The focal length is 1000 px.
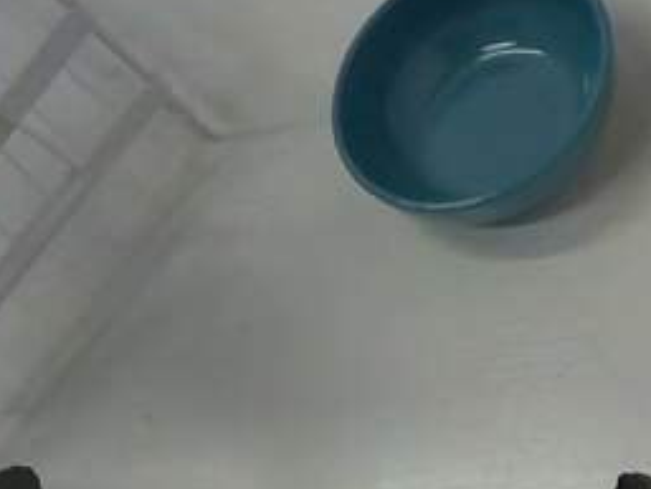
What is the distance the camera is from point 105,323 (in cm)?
50.4

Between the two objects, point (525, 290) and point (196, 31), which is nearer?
point (525, 290)

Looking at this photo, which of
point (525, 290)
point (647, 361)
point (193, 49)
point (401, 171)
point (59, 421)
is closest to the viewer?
point (647, 361)

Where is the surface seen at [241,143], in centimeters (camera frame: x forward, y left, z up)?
(50.8, 4.1, 4.9)

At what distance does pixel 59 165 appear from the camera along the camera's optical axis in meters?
0.564

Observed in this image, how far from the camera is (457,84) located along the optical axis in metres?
0.447

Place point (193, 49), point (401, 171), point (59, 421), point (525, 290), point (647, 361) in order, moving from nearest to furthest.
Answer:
1. point (647, 361)
2. point (525, 290)
3. point (401, 171)
4. point (59, 421)
5. point (193, 49)

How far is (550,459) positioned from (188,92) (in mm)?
285

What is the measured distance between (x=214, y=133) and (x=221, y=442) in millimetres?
165

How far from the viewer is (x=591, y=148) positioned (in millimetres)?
388

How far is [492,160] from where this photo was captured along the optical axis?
1.390 feet

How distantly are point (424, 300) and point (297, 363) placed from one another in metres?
0.064

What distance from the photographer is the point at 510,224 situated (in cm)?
41.6

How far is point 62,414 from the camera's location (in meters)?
0.493

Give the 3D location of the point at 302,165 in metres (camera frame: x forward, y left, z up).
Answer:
(0.483, 0.011, 0.036)

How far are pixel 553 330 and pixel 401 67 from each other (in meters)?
0.136

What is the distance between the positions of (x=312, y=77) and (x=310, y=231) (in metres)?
0.085

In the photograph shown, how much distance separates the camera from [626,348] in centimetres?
37.0

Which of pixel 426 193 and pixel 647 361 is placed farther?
pixel 426 193

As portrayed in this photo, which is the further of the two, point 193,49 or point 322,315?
point 193,49

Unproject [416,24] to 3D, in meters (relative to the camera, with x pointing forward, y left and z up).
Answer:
(0.442, -0.040, 0.093)

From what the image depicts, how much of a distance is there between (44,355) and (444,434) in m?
0.230

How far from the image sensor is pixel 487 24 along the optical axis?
0.440 meters
